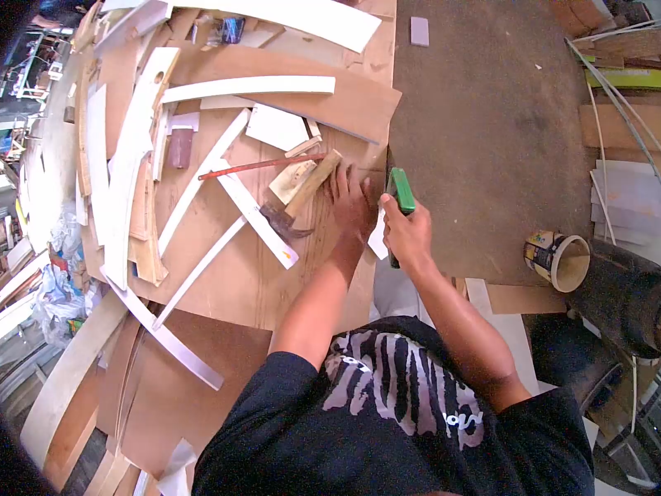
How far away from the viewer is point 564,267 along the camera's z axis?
0.899 meters

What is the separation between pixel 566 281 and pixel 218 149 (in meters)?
1.636

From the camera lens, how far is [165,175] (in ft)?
1.897

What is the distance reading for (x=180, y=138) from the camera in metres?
0.522

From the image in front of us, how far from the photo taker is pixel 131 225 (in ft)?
1.847

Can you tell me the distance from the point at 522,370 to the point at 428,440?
1338mm

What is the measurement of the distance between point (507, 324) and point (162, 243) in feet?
5.504

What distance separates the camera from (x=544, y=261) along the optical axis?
1029 mm

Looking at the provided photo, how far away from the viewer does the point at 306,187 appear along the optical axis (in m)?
0.536

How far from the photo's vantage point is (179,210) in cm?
59.0

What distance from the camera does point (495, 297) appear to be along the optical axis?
48.50 inches

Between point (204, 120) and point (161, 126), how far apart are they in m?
0.136

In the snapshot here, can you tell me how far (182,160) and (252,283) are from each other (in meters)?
0.371

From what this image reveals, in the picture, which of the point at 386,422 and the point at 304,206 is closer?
the point at 386,422

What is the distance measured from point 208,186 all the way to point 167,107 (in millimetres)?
277

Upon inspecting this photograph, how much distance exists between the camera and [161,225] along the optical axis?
0.635m

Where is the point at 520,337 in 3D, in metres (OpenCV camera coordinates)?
(1.066, 0.531, 1.085)

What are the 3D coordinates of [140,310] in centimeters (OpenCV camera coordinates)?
(-65.9, 21.7, 67.2)

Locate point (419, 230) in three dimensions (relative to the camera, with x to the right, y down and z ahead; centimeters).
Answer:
(13.2, -2.6, 36.2)
